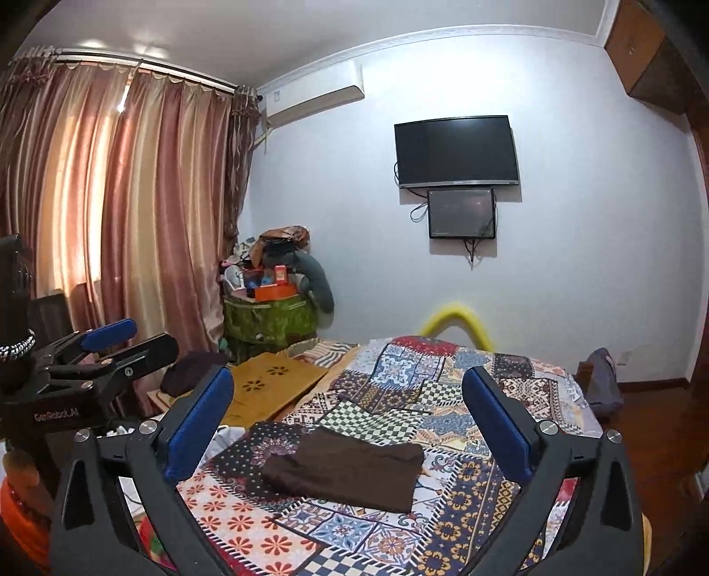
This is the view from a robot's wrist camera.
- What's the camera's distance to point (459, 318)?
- Roughly 5.1 feet.
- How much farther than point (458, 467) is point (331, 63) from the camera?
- Roughly 3.9 feet.
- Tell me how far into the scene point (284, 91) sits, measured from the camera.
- Roughly 5.7 feet.
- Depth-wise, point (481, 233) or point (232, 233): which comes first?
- Point (481, 233).
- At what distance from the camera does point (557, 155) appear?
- Roughly 3.6 feet.
